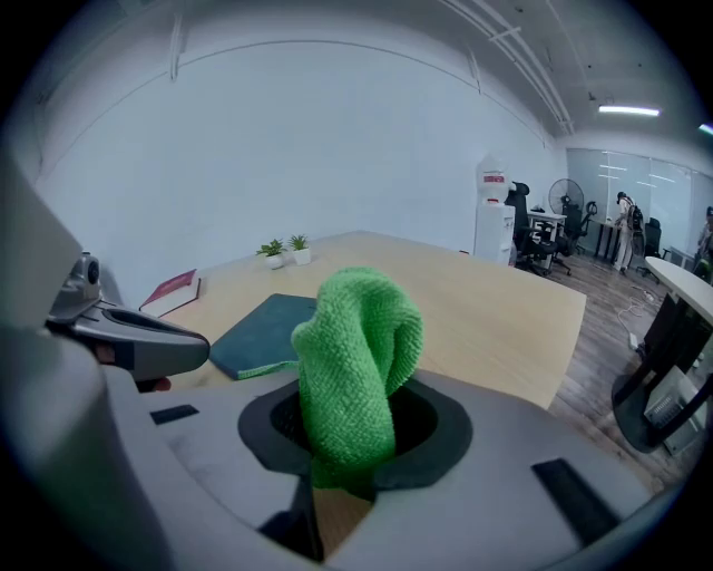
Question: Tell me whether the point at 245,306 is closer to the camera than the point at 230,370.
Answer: No.

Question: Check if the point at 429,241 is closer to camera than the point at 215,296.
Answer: No.

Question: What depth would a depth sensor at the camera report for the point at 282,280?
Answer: ~15.6 inches.

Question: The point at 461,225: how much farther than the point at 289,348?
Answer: ~47.8 inches.

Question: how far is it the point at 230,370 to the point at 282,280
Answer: ~11.1 inches.

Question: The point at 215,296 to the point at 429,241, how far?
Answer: ~54.3 inches.

